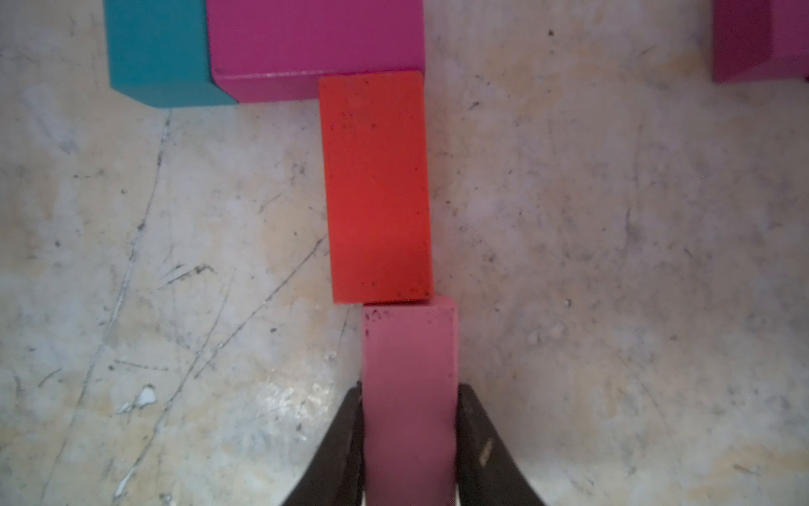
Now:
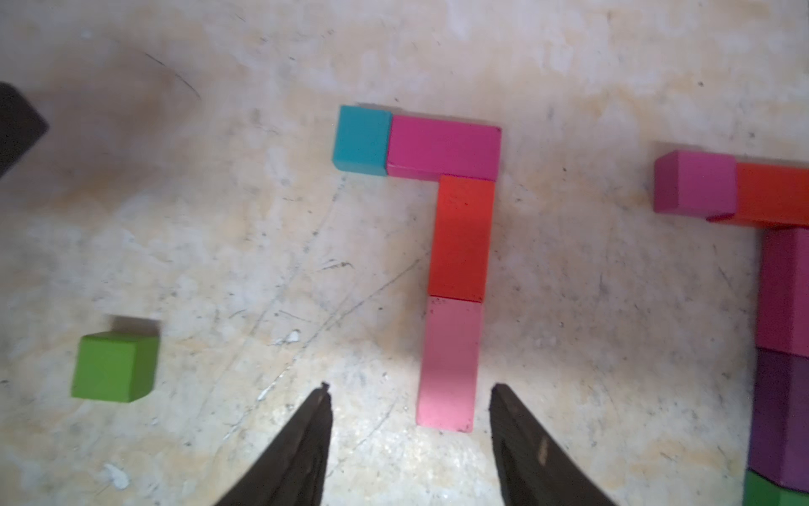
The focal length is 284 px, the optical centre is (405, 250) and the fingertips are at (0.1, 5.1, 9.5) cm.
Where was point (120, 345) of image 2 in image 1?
out of view
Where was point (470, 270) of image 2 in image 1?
[400, 244]
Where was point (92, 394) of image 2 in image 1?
out of view
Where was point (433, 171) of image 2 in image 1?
[302, 74]
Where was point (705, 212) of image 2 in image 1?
[803, 67]
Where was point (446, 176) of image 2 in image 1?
[327, 78]
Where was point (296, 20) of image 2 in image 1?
out of view
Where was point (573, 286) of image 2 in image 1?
[583, 237]
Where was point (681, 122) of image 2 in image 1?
out of view
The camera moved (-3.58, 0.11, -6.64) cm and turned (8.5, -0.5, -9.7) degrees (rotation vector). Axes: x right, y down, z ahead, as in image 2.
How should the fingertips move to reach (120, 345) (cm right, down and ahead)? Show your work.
Same point in image 1: out of view, so can't triangulate
Depth by eye ≈ 14.7 cm
Right of the camera ≈ -14.8 cm
Down from the camera ≈ 4.6 cm
Offset = (right, down, depth) - fingertips = (-14.8, 4.6, 14.7) - (0.1, 5.1, 9.5) = (-14.9, -0.5, 5.2) cm
Would the fingertips close on that exact spot? no
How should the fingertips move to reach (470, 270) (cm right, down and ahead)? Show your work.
Same point in image 1: (400, 244)
Lens distortion: small
Without the rotation = (400, 244) rotated by (-8.5, 0.5, 9.7) degrees = (400, 286)
Parallax in x = 400 - 470 = -70 px
Pixels from centre = 400 - 405 = -5 px
Depth = (focal length * move right - pixels from centre * move ahead) / parallax = (284 * (-3.58) - (-5) * (-6.64)) / (-70) = (-1016.72 - 33.2) / (-70) = -1049.92 / (-70) = 15.0 cm
Right of the camera = (x - centre x) * depth / focal length = (470 - 405) * 15.0 / 284 = 3.4 cm
Down from the camera = (y - centre y) * depth / focal length = (270 - 250) * 15.0 / 284 = 1.1 cm
Offset = (right, down, depth) - fingertips = (3.4, 1.1, 15.0) - (0.1, 5.1, 9.5) = (3.3, -4.0, 5.5) cm
Would the fingertips close on that exact spot? no
